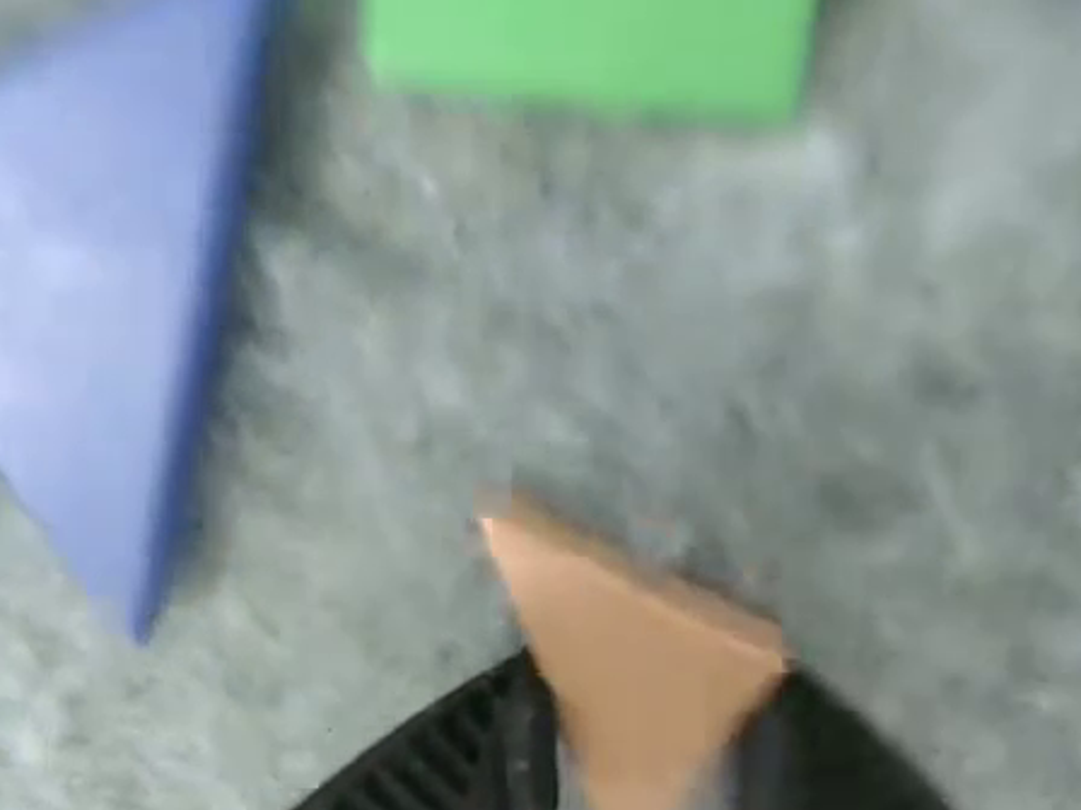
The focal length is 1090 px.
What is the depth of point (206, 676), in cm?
12.5
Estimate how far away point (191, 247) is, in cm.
10.2
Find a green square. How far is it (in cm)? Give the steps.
Position in the image: (589, 25)
Endpoints: (360, 31), (811, 31)
Size in the image = 811 - 360 = 451 px
Real size: about 3.9 cm
Depth = focal length * real size / size in the image = 1090 * 3.9 / 451 = 9.4 cm
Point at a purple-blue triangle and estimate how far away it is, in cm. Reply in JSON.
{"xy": [88, 377], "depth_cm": 10.7}
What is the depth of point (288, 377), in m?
0.110
